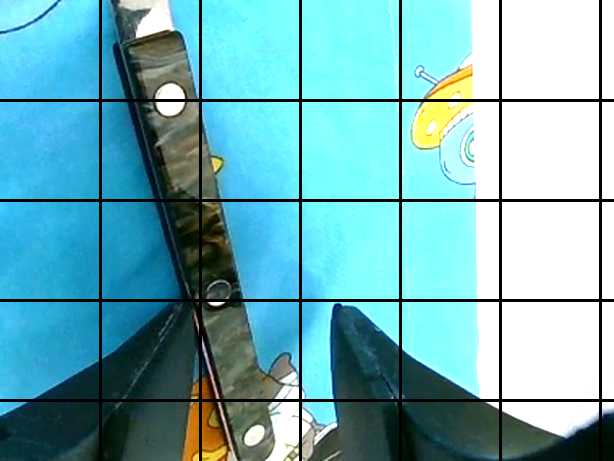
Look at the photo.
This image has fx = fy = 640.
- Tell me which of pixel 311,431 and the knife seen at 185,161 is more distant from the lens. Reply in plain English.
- Pixel 311,431.
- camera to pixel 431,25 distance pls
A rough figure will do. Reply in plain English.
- Pixel 431,25 sits about 0.16 m away.
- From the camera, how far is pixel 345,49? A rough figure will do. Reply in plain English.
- Maybe 0.15 m.
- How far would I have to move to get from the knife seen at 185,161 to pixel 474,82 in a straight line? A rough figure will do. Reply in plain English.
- It comes to 0.09 m.
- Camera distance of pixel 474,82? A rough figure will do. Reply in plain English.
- It's roughly 0.17 m from the lens.
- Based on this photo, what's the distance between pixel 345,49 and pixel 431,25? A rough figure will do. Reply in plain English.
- That's roughly 0.03 m.
